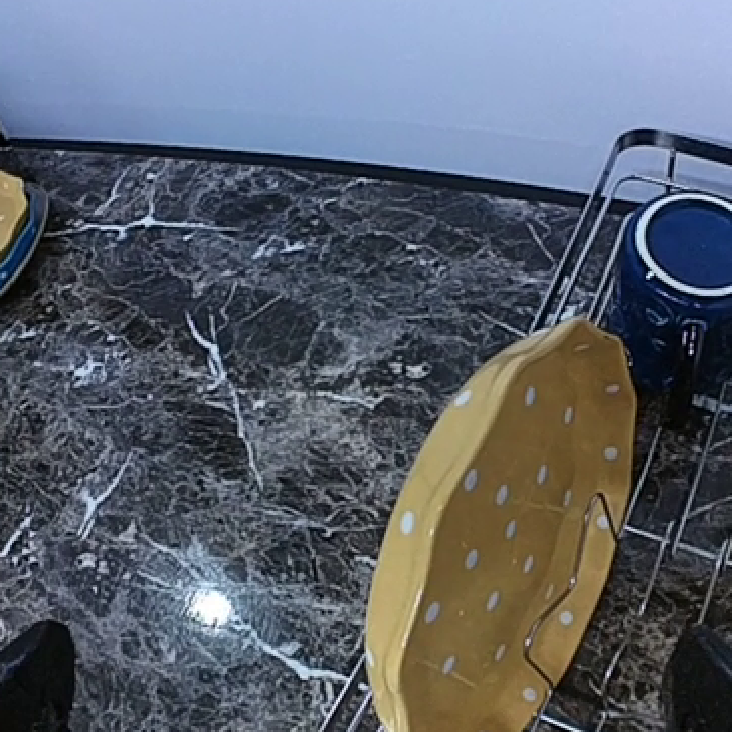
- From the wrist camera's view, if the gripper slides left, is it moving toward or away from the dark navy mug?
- away from
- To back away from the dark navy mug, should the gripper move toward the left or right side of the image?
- left
